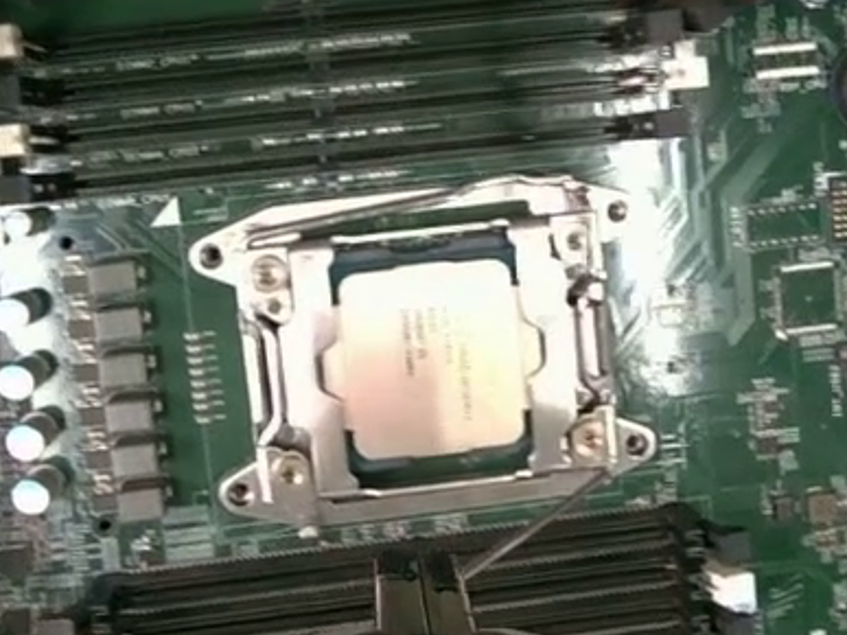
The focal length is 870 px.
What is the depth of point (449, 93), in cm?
19.6
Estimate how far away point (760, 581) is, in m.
0.210
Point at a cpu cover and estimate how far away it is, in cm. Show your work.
Position in the image: (296, 338)
Edges: (246, 377), (610, 330)
Span in pixels = sqrt((610 - 246)**2 + (377 - 330)**2) = 367 px
Physical span ~ 8.4 cm
Depth = focal length * physical span / span in pixels = 870 * 8.4 / 367 = 19.9 cm
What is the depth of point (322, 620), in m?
0.201
